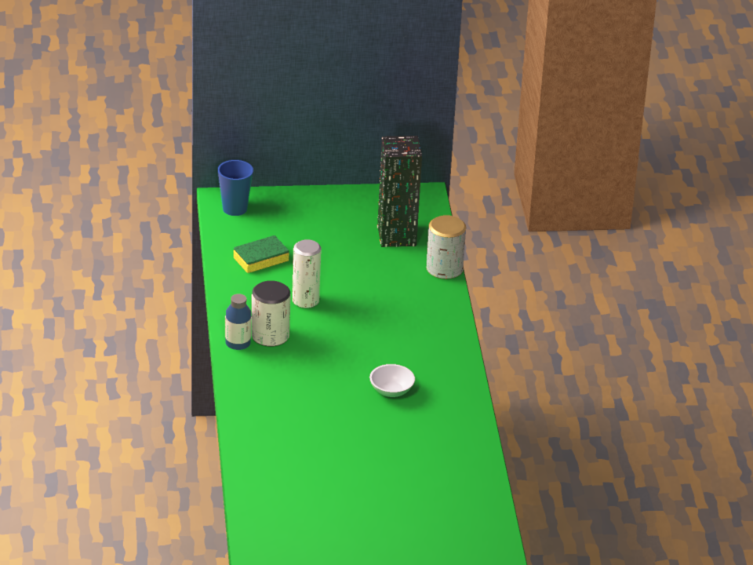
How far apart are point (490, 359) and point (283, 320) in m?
1.122

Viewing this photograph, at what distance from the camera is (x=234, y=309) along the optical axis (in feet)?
17.533

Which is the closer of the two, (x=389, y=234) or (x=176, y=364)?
(x=389, y=234)

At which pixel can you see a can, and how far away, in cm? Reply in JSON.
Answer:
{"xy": [307, 274], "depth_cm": 545.1}

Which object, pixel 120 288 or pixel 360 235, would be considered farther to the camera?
pixel 120 288

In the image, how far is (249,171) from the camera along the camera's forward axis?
573.6 centimetres

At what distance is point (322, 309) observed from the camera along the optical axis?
18.060 ft

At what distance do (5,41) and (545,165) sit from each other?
1.612 meters

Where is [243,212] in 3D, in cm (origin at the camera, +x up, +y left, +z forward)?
(14.5, 27.4, 575.5)

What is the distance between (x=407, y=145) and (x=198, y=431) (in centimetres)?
93.8

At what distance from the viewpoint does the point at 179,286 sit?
6.579m

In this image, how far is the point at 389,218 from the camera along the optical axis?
5.643 metres

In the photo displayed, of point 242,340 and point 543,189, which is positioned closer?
point 242,340

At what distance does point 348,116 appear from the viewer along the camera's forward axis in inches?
226.82

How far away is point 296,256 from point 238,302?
173mm

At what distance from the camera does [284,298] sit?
5.346 metres

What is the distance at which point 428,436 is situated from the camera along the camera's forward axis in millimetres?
5199

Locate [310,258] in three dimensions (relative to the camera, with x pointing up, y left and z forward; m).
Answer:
(0.046, 0.129, 5.430)
